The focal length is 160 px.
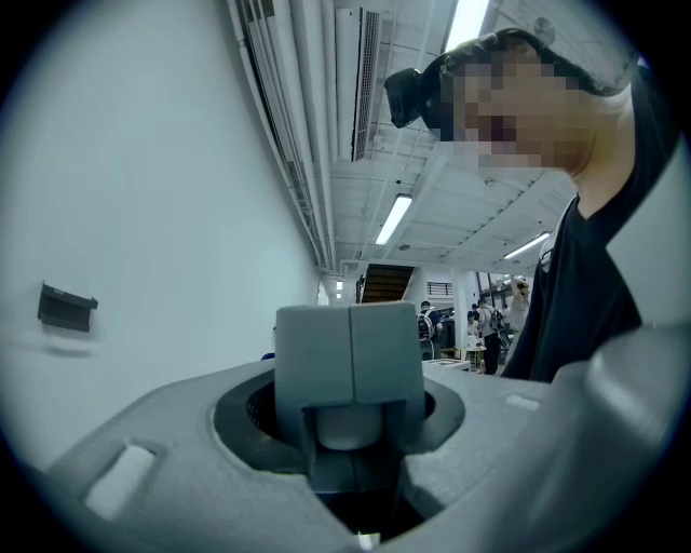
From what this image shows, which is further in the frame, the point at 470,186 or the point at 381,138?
the point at 470,186

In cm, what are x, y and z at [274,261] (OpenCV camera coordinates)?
(-69.9, -12.0, 165.9)

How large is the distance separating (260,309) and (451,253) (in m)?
4.231

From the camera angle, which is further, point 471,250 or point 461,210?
point 471,250

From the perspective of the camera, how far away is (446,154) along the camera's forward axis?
1.233 m

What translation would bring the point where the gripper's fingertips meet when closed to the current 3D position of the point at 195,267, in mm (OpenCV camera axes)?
(-737, -83, 553)

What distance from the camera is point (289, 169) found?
161.1 cm

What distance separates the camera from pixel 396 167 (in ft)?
5.562

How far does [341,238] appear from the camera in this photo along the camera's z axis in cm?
333.7

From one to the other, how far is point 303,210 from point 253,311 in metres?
1.520

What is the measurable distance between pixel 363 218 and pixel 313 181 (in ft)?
4.277

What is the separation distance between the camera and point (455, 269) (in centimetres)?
373.9

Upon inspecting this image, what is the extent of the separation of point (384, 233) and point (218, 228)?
219.2cm

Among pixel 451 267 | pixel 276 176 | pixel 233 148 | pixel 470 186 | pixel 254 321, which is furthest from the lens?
pixel 451 267

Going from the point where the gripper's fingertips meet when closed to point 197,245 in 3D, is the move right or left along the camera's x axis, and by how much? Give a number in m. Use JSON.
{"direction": "left", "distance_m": 0.735}

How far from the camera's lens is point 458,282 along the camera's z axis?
142.34 inches

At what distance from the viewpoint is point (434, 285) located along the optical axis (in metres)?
3.872

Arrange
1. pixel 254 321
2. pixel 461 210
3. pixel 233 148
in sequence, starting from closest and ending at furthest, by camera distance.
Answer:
pixel 233 148 → pixel 254 321 → pixel 461 210

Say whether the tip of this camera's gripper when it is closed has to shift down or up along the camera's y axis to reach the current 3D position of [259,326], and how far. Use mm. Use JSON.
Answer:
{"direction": "down", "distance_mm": 435}

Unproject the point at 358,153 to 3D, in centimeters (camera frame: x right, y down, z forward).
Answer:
(17.7, -115.3, 136.1)

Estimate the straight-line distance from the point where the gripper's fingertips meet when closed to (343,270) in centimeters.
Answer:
400.8

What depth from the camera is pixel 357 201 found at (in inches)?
90.65

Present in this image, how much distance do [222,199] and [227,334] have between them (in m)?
0.856

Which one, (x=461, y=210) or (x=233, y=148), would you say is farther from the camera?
(x=461, y=210)

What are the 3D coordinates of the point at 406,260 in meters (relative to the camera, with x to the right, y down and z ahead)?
(1.612, -0.305, 3.819)

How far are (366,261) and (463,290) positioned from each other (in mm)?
2626

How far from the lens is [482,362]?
2.271 m
